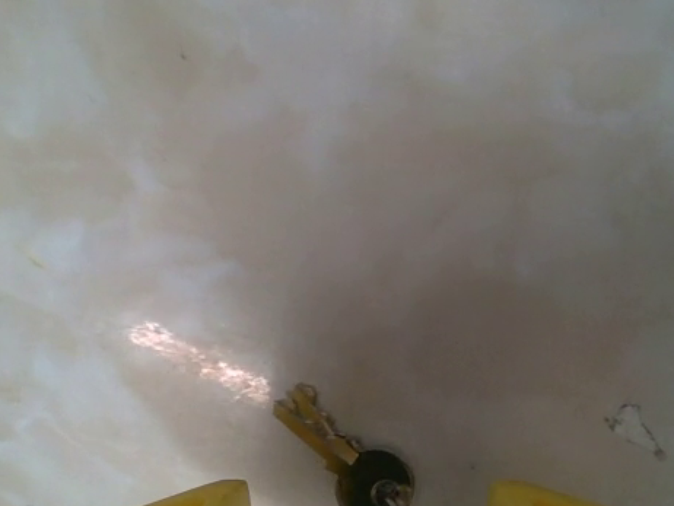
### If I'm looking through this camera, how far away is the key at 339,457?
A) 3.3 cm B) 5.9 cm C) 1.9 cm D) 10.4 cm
D

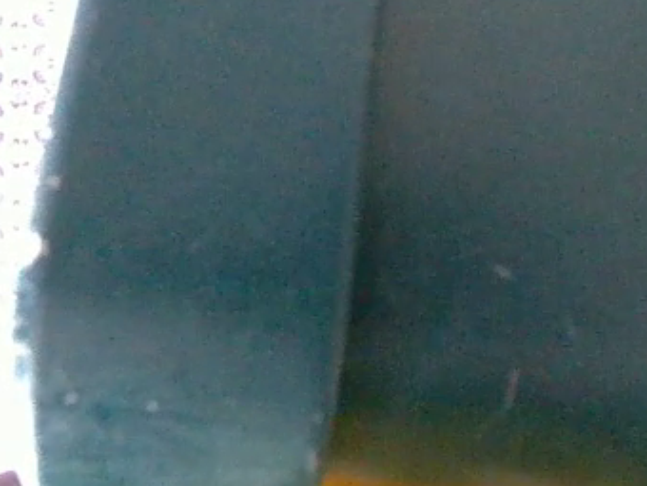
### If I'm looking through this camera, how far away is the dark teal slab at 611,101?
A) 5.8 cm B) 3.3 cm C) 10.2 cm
A

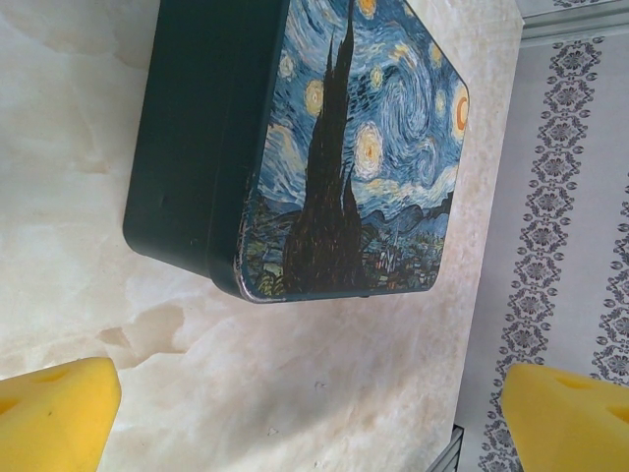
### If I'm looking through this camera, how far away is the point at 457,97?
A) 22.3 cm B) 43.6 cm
A

